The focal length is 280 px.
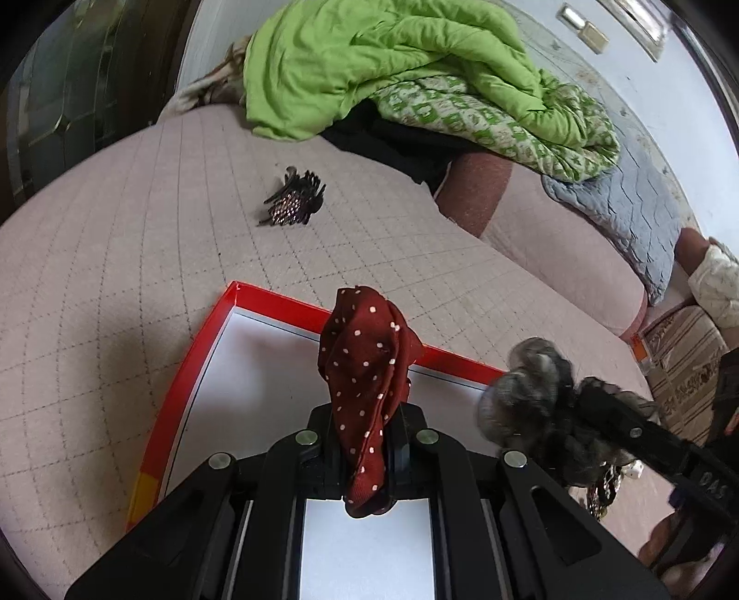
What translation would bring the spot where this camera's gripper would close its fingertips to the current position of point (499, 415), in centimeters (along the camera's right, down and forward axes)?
(7.4, 2.5, 0.9)

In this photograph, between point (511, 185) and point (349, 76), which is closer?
point (349, 76)

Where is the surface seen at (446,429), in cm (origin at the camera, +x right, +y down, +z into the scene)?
(5.7, 8.7, 18.7)

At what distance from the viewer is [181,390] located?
11.6 cm

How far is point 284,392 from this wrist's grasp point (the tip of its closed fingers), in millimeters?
58

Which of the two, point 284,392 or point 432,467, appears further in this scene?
point 284,392

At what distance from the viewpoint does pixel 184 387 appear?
11.9 centimetres

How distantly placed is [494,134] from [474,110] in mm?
59

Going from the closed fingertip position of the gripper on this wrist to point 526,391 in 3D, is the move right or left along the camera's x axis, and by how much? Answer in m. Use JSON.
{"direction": "right", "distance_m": 0.088}

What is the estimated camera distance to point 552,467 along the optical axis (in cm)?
10.9

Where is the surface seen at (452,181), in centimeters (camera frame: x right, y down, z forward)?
(17.0, -25.3, 50.5)

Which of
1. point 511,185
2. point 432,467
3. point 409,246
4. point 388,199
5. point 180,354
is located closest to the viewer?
point 432,467

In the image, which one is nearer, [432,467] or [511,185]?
[432,467]

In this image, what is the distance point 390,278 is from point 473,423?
16.0 centimetres

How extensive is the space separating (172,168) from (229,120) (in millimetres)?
190

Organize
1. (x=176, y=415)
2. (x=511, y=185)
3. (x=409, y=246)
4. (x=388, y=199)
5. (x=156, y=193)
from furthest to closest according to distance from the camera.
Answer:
(x=511, y=185)
(x=388, y=199)
(x=409, y=246)
(x=156, y=193)
(x=176, y=415)

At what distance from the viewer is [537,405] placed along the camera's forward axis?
12.6 cm

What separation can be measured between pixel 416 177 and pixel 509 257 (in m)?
0.254

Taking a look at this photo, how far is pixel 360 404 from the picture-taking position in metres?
0.077

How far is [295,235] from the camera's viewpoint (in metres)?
0.266

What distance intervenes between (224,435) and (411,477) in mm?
109

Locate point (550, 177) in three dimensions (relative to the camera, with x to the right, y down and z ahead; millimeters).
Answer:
(392, -282, 466)

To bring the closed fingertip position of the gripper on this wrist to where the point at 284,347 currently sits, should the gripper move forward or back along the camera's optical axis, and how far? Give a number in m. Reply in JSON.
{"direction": "forward", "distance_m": 0.047}

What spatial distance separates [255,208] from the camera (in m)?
0.265

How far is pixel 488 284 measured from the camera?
38.2cm

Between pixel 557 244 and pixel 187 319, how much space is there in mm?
652

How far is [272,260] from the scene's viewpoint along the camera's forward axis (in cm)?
23.2
